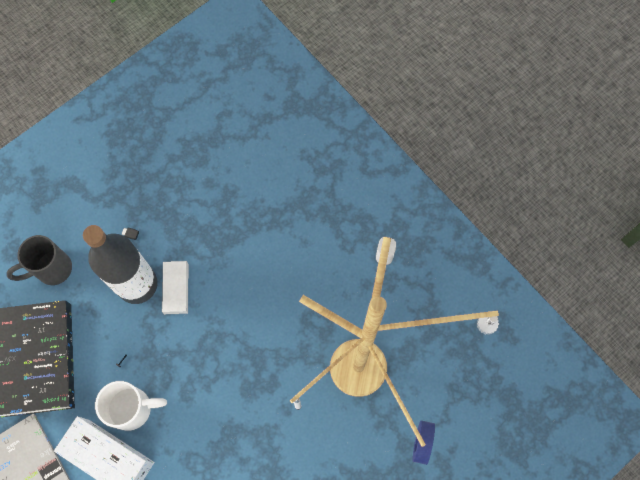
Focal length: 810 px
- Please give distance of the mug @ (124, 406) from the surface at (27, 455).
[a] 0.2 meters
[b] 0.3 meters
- a
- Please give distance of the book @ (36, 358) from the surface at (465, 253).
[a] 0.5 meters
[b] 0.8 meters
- b
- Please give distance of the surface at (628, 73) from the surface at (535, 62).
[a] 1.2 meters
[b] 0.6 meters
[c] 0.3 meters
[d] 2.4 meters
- c
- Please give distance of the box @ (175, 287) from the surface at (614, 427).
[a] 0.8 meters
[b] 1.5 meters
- a
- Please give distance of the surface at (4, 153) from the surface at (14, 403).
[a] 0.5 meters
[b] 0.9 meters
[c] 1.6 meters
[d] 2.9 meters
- a
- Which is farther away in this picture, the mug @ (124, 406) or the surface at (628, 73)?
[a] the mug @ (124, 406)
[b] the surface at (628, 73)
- b
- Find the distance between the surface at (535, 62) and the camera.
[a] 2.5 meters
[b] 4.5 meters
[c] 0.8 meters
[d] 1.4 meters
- a
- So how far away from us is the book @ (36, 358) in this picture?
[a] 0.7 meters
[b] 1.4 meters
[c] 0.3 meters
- b
